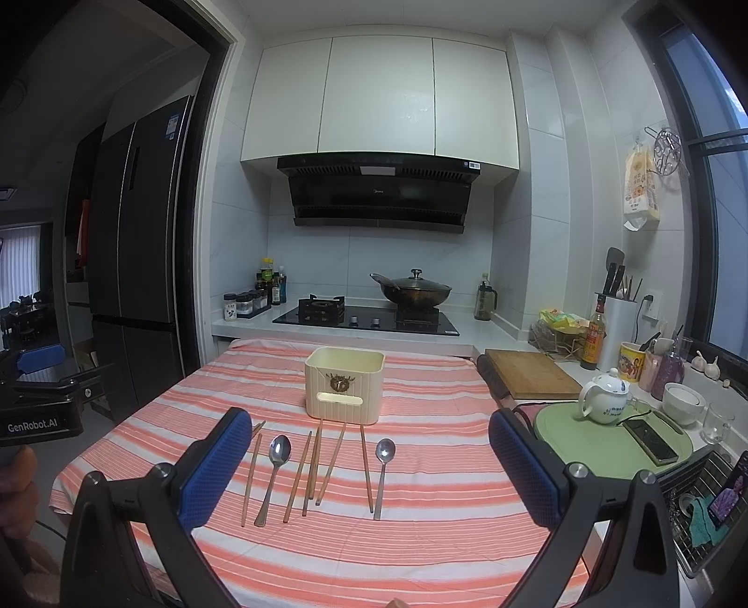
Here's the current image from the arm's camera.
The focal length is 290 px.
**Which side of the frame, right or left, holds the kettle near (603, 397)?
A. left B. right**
B. right

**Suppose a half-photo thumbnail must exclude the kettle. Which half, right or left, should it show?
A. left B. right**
A. left

